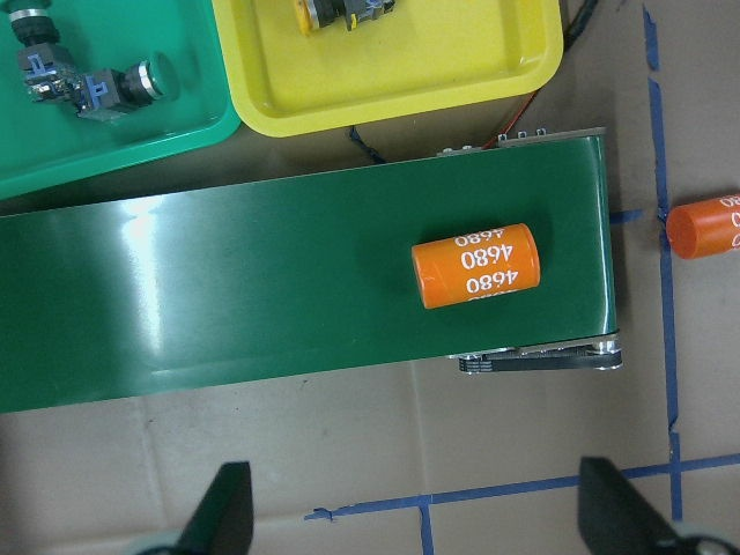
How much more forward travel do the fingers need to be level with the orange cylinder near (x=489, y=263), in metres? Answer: Approximately 0.216m.
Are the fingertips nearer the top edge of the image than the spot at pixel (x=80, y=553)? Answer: Yes.
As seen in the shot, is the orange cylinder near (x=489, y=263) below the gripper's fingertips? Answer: No.
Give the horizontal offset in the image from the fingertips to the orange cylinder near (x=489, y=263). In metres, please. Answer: Right: 0.068m.
